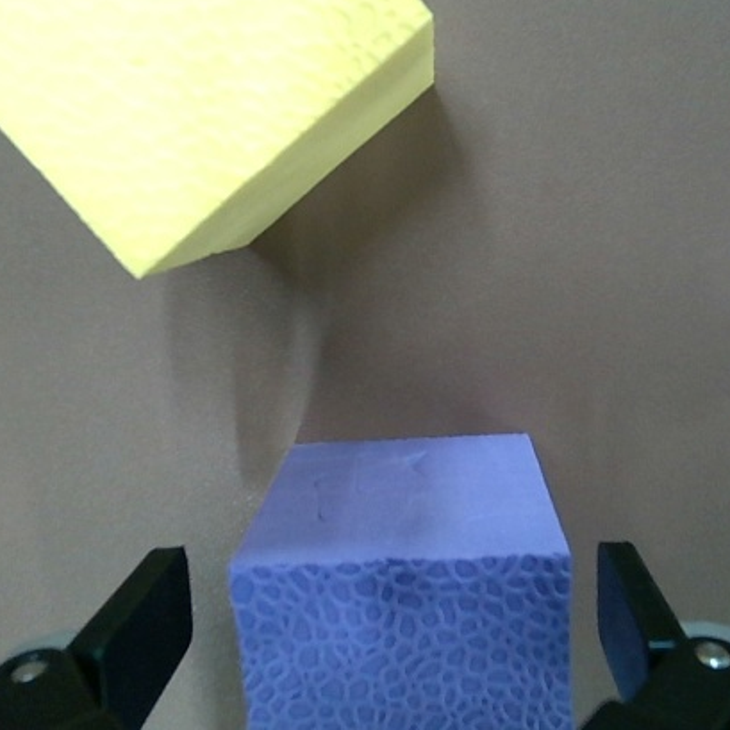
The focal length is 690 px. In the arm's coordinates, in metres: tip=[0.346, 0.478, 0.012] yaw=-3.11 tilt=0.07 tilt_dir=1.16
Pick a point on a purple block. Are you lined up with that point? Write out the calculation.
Purple block: at (397, 588)
Going straight down, the gripper lands at: (394, 556)
Offset right in the picture ≈ 0.005 m
Offset up in the picture ≈ 0.020 m, after correcting for the viewing angle (in raw pixels, the point is below the landing spot)
Picture right, in the arm's axes = (cos(yaw), sin(yaw)) = (cos(-3.11), sin(-3.11)) = (-1.000, -0.032)
Picture up, in the arm's axes = (-sin(yaw), cos(yaw)) = (0.032, -1.000)
Move = offset right × picture right + offset up × picture up = 0.005 × (-1.000, -0.032) + 0.020 × (0.032, -1.000) = (-0.004, -0.020) m
Goal = tip + move = (0.346, 0.478) + (-0.004, -0.020) = (0.342, 0.458) m
Distance to move = √((-0.004)² + (-0.020)²) = 0.02040 m
Lined up (within 0.02 m)? 0.02040 ≥ 0.02, so no
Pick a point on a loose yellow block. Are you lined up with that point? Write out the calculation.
Loose yellow block: at (170, 50)
Going straight down, the gripper lands at: (394, 556)
Offset right in the picture ≈ -0.027 m
Offset up in the picture ≈ 0.107 m
Picture right, in the arm's axes = (cos(yaw), sin(yaw)) = (cos(-3.11), sin(-3.11)) = (-1.000, -0.032)
Picture up, in the arm's axes = (-sin(yaw), cos(yaw)) = (0.032, -1.000)
Move = offset right × picture right + offset up × picture up = -0.027 × (-1.000, -0.032) + 0.107 × (0.032, -1.000) = (0.030, -0.106) m
Goal = tip + move = (0.346, 0.478) + (0.030, -0.106) = (0.376, 0.372) m
Distance to move = √(0.030² + (-0.106)²) = 0.110 m
Lined up (within 0.02 m)? 0.110 ≥ 0.02, so no
